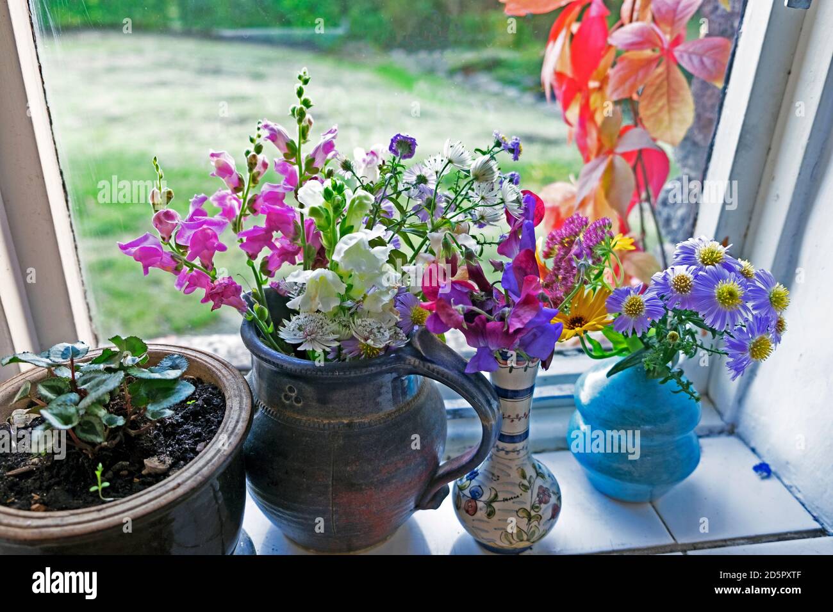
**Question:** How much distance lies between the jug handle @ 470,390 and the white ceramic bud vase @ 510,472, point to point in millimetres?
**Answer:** ~107 millimeters

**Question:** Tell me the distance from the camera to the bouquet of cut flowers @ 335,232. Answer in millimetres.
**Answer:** ~626 millimeters

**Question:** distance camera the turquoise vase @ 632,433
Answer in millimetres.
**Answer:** ~769 millimeters

